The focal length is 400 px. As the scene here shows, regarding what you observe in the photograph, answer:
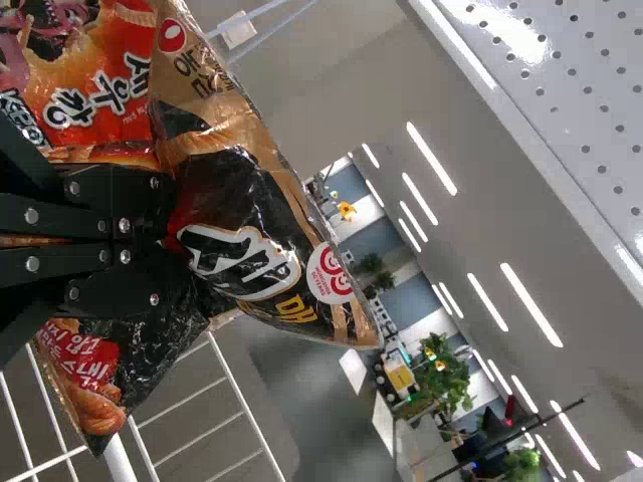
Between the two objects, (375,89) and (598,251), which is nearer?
(598,251)

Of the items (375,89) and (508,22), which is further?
(375,89)

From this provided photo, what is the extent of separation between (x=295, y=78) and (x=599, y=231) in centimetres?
131.9

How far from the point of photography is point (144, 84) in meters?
0.270

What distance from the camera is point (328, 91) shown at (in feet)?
4.903

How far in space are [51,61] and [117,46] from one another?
44mm

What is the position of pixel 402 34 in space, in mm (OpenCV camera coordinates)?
(277, -743, 1429)

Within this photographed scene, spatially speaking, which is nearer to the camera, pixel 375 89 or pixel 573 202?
pixel 573 202

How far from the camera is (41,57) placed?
26.2 cm

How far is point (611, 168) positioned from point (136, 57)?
1.052 feet

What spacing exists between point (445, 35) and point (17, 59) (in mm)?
289

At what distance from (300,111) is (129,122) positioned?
130.0 cm

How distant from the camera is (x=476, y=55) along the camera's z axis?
0.901 ft

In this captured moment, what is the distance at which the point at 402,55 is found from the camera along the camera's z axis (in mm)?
1541

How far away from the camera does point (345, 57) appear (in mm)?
1376

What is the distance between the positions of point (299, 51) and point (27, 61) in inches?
50.41

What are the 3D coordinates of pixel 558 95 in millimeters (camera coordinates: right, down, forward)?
(154, -95, 260)

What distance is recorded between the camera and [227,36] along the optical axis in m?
1.485

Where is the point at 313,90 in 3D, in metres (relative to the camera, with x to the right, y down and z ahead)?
(-0.044, -0.540, 1.441)

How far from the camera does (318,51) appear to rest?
1.397 meters

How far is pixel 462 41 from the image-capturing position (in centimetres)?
27.8
